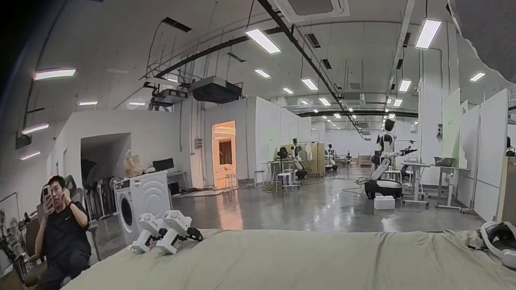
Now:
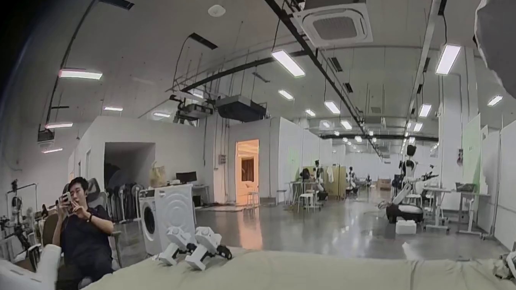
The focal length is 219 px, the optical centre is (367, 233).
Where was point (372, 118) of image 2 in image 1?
[351, 94]
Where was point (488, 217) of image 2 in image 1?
[467, 192]
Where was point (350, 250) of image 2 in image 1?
[331, 228]
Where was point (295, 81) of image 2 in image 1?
[271, 59]
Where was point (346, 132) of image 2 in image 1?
[324, 110]
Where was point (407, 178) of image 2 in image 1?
[385, 153]
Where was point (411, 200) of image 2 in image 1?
[391, 175]
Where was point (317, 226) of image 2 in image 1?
[296, 205]
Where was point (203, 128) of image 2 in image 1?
[179, 113]
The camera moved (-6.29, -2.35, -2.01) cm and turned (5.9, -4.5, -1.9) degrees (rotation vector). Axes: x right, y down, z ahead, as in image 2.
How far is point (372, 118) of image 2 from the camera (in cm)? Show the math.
Match in image 1: (351, 94)
Lens distortion: too large to triangulate
Depth ≈ 734.8 cm
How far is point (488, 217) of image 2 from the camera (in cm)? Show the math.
Match in image 1: (467, 192)
Lens distortion: too large to triangulate
Depth ≈ 344.3 cm
